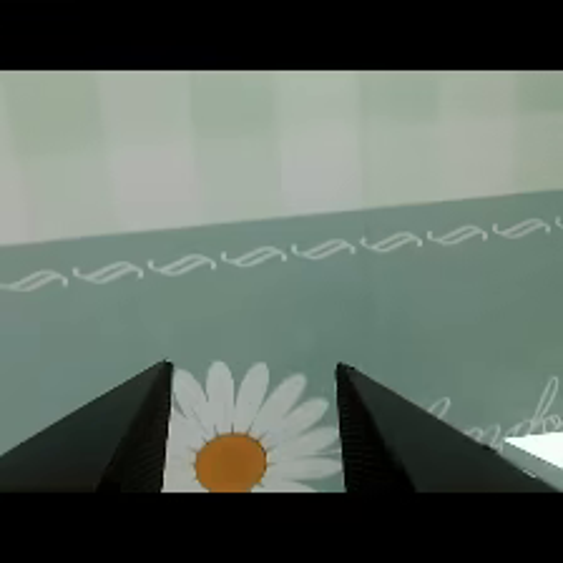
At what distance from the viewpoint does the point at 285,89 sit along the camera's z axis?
278 millimetres

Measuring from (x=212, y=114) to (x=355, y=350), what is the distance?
0.139m

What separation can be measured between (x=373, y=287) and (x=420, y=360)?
0.050 metres

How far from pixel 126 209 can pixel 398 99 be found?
0.454 ft

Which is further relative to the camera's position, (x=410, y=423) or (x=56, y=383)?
(x=56, y=383)

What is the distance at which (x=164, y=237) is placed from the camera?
0.940 ft

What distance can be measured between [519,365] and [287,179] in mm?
168

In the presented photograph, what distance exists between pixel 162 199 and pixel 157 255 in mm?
26

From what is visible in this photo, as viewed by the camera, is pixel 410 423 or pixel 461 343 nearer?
pixel 410 423

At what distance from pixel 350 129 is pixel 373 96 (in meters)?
0.018

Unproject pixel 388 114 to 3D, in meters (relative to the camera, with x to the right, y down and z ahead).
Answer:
(0.060, -0.085, 0.288)

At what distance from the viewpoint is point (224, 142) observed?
280mm

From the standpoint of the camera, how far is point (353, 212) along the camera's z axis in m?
0.298

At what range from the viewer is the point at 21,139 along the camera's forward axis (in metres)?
0.266

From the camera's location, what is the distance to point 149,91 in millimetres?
269

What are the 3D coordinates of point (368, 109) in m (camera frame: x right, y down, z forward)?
(0.050, -0.086, 0.286)

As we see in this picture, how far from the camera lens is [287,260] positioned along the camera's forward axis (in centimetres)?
29.9

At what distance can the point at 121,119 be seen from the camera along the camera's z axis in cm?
27.0

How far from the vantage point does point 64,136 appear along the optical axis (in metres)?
0.268

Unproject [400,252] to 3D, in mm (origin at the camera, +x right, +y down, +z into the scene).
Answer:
(71, -20, 308)
